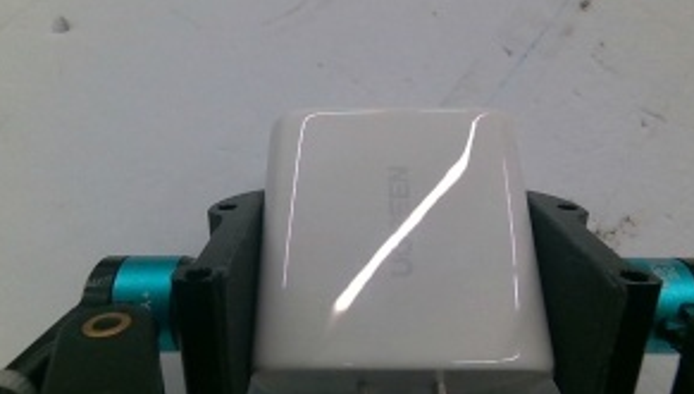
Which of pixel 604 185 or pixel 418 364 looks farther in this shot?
pixel 604 185

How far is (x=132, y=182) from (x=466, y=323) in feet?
0.29

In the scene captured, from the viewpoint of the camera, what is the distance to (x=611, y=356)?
2.54 inches

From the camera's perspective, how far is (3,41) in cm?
15.1

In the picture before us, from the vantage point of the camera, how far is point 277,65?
14.2cm

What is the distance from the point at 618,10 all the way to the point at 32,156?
0.16m

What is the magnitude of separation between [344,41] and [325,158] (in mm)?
73

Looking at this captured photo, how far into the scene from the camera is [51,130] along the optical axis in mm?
134

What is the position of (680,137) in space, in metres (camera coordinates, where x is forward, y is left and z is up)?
(0.127, -0.082, 0.014)

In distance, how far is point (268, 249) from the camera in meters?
0.08

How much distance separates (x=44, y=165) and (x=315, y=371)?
9.8 centimetres

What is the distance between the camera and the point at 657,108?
13.1 centimetres

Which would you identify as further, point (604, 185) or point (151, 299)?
point (604, 185)

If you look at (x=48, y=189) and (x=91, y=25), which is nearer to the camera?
(x=48, y=189)

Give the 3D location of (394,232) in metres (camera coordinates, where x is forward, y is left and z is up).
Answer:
(0.077, -0.007, -0.005)

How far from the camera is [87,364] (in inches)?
2.24

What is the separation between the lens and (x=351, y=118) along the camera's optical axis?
3.45 inches

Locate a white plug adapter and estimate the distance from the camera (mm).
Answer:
(399, 254), 75 mm
